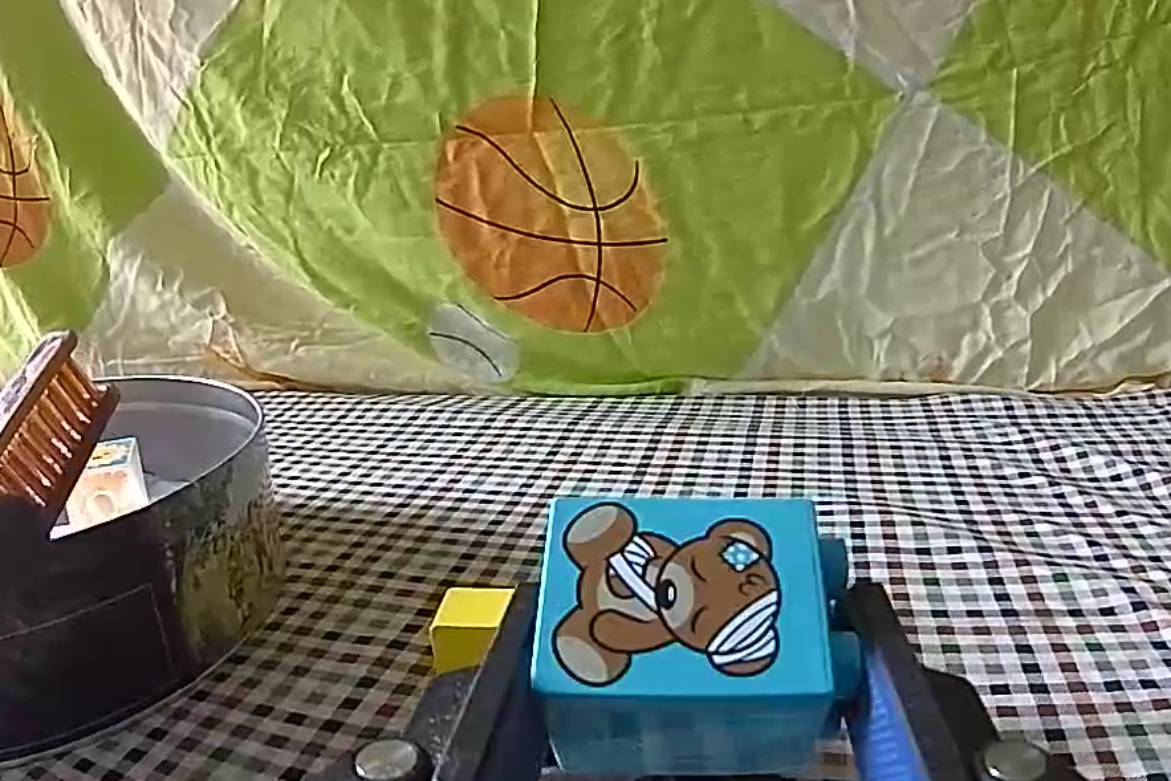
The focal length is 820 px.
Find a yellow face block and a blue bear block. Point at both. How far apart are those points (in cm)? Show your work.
Yellow face block: pixel (467, 614), depth ≈ 23.6 cm
Blue bear block: pixel (680, 650), depth ≈ 9.7 cm
Difference in the image plane ≈ 7.6 cm
Depth difference = 23.6 - 9.7 = 13.9 cm
Distance = √(difference in the image plane² + depth difference²) = √(7.6² + 13.9²) = 15.8 cm
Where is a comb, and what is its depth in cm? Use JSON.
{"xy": [47, 417], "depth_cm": 13.9}
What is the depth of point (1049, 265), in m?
0.519
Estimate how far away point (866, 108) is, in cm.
49.5
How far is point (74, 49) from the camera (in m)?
0.487
